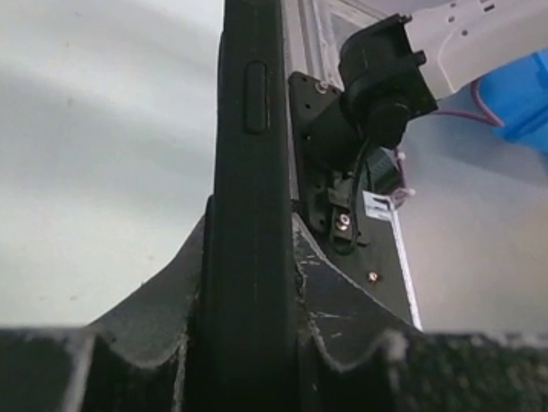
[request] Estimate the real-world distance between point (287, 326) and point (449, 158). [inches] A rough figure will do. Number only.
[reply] 28
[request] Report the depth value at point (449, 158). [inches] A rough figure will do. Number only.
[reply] 29
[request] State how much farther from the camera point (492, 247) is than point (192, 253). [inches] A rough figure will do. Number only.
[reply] 23
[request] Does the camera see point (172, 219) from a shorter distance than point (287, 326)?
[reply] No.
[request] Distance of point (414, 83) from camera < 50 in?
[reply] Yes.
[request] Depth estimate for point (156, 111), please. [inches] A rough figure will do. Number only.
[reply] 20
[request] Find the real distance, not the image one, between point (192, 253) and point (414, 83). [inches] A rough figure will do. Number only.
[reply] 16
